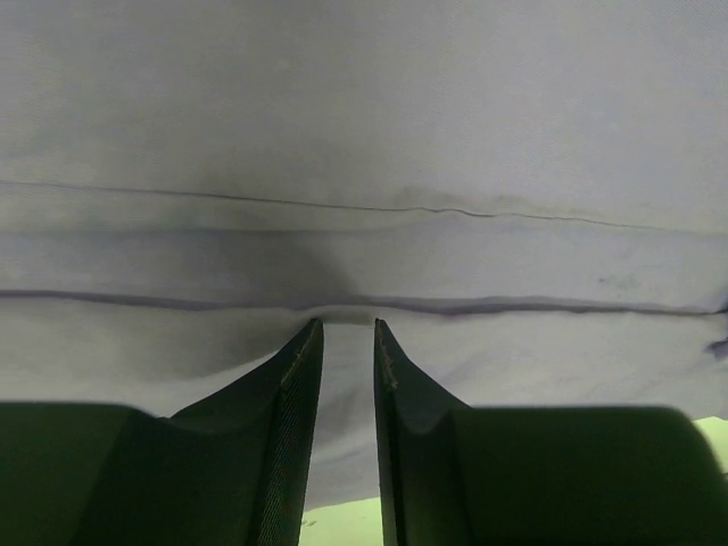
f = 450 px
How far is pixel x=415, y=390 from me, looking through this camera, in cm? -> 8.8 cm
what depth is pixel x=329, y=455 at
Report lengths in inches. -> 7.3 in
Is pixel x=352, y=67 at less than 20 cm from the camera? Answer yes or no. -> yes
